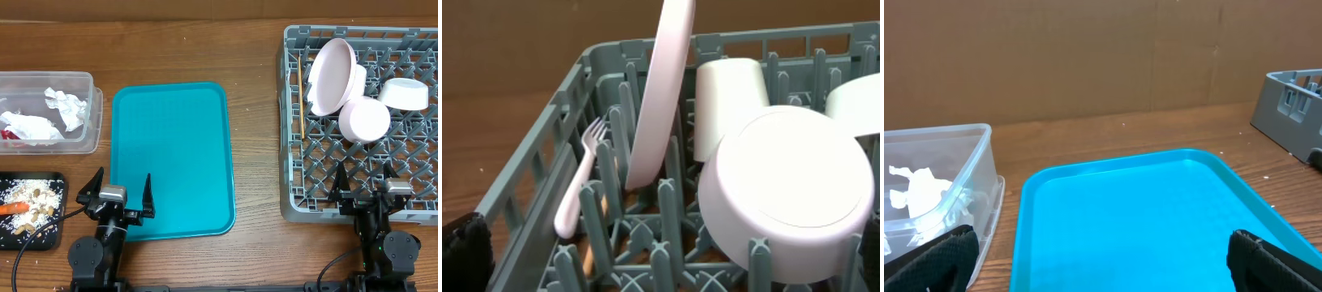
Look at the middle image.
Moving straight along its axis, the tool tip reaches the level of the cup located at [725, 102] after 21.7 cm.
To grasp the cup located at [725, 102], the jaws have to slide right.
